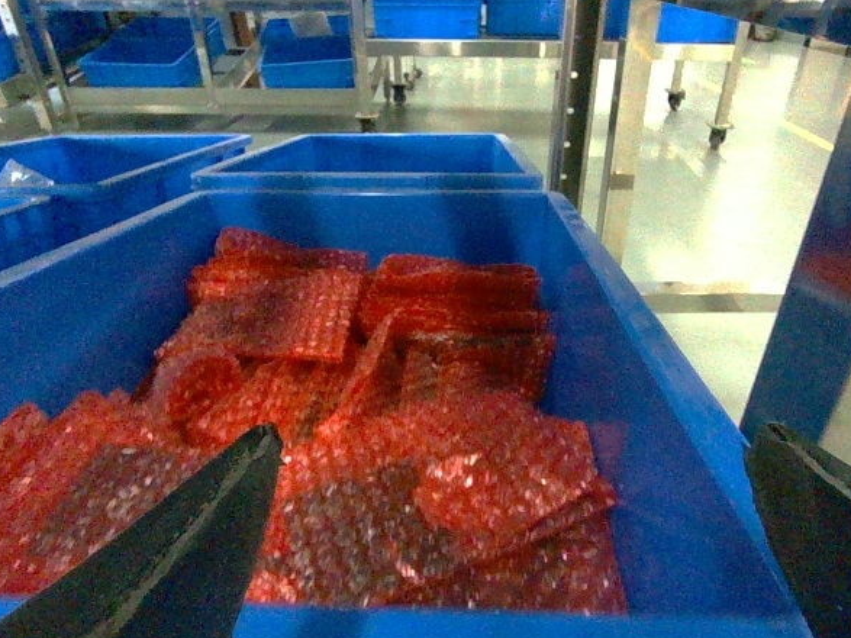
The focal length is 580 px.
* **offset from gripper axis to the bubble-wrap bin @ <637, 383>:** right 63 mm and down 75 mm
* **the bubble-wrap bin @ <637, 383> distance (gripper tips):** 151 mm
